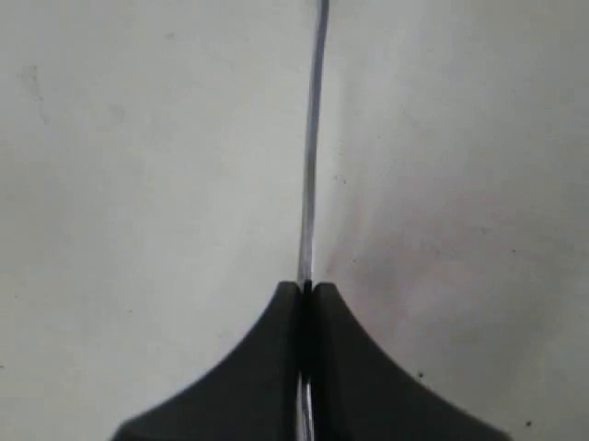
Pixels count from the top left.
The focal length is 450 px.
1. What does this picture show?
A dark two-fingered gripper meets a long, thin grey strip or rod over a pale surface with small dark specks.
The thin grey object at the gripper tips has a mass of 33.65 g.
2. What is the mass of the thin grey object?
33.65 g
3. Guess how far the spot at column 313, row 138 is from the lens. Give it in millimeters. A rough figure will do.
166 millimetres, roughly.
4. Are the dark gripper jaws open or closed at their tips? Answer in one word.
Closed
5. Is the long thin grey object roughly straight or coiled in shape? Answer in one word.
Straight
